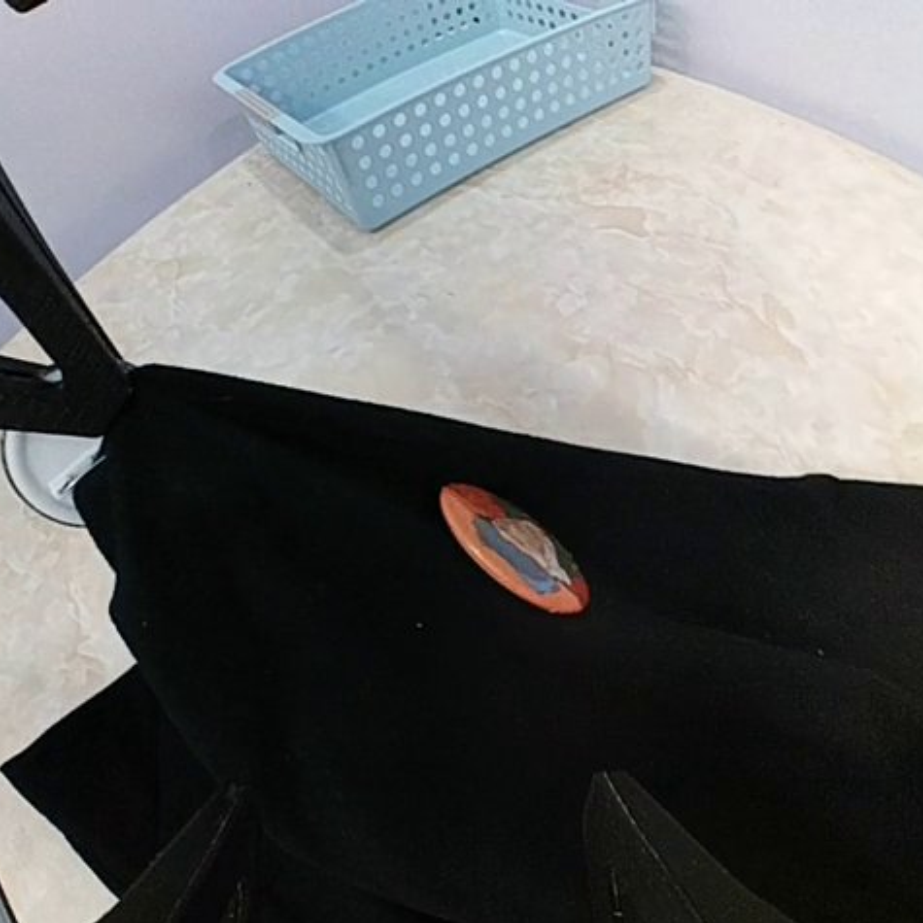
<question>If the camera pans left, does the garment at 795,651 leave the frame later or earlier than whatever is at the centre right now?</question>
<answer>earlier</answer>
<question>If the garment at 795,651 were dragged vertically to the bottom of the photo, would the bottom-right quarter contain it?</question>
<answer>yes</answer>
